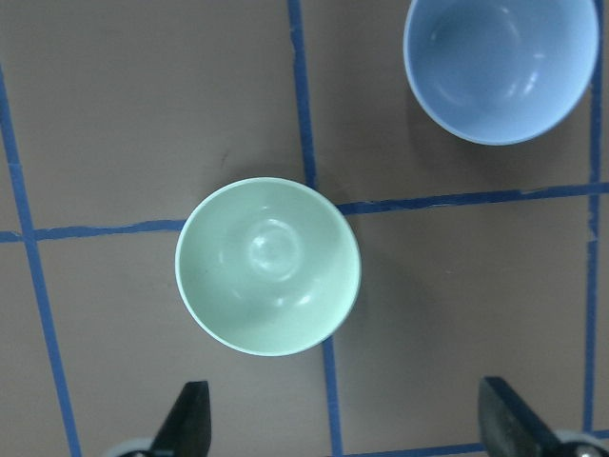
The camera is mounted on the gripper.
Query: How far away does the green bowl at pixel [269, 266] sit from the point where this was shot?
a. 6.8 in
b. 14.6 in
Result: b
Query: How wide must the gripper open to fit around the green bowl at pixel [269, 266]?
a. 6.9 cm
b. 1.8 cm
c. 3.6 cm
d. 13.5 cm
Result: d
